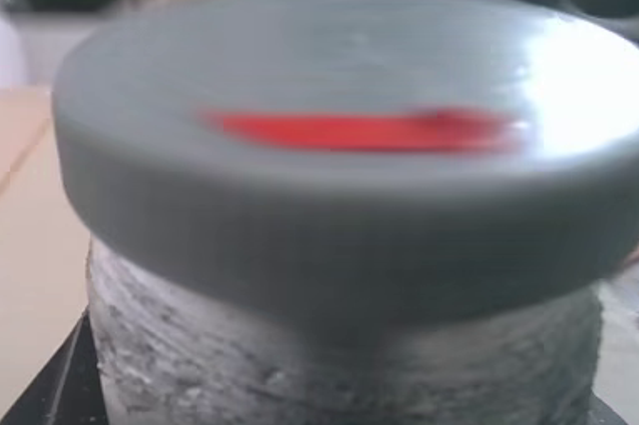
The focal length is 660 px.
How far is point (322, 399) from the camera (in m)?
0.054
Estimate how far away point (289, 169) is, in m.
0.051
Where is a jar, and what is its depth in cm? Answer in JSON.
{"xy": [349, 404], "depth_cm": 5.4}
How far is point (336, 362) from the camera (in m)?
0.054
